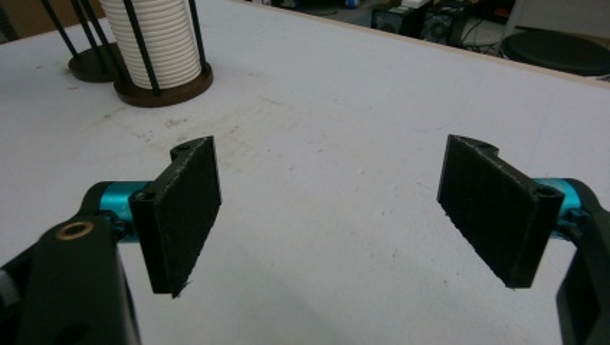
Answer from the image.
extra camera distance point (379, 75) compared to point (580, 324): 310 millimetres
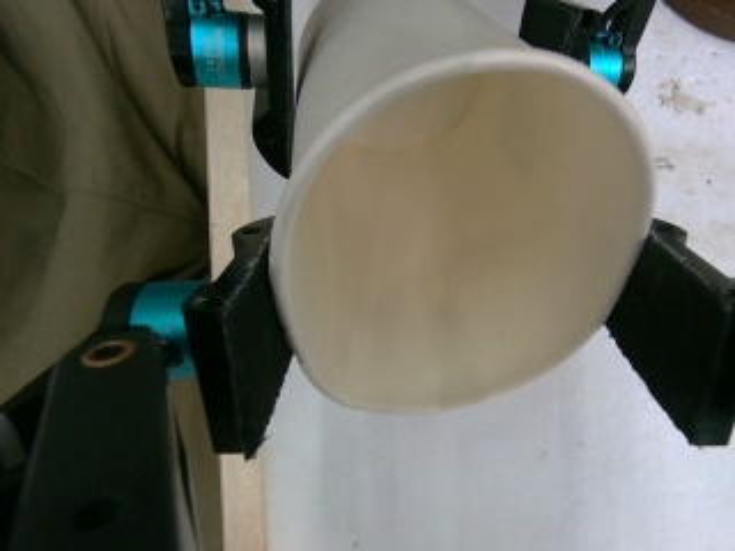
extra camera distance point (26, 258) compared to point (214, 47): 143 millimetres
